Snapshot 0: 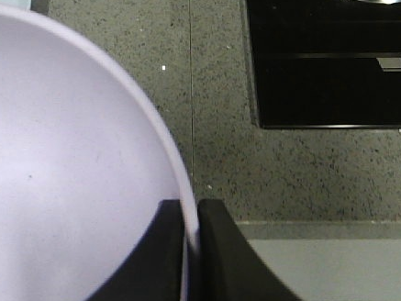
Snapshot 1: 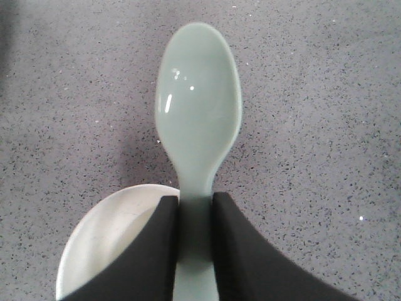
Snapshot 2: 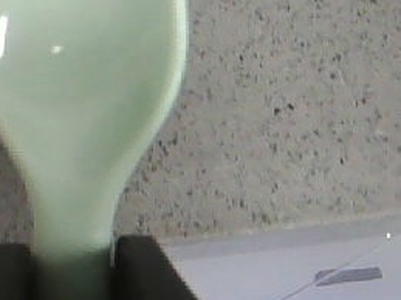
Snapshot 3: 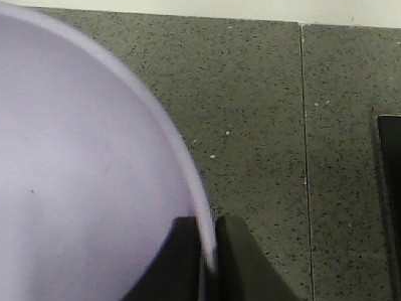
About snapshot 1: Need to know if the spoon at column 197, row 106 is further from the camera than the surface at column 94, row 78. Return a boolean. False
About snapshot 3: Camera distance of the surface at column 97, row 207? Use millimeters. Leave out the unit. 152
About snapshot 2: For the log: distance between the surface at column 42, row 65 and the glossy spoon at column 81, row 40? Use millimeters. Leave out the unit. 9
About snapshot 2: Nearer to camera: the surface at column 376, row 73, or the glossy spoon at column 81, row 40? glossy spoon at column 81, row 40
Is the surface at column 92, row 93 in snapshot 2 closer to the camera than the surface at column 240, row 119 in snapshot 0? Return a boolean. True
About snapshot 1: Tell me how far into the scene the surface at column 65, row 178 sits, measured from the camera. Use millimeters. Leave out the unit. 304
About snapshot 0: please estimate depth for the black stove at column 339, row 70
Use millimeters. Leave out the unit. 432
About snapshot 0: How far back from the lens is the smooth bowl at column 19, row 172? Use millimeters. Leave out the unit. 158
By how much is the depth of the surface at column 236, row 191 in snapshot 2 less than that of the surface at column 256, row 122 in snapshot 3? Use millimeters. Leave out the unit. 106
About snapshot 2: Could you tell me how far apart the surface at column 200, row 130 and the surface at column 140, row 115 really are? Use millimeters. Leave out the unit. 175
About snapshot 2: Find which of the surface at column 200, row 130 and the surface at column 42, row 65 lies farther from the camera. surface at column 200, row 130
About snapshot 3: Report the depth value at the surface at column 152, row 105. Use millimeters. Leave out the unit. 125
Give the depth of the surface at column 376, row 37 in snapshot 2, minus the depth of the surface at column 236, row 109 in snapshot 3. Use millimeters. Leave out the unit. -84
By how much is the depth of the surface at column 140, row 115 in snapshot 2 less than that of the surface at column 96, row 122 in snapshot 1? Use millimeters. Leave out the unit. 193
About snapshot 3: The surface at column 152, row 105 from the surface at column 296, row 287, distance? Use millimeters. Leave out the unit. 252
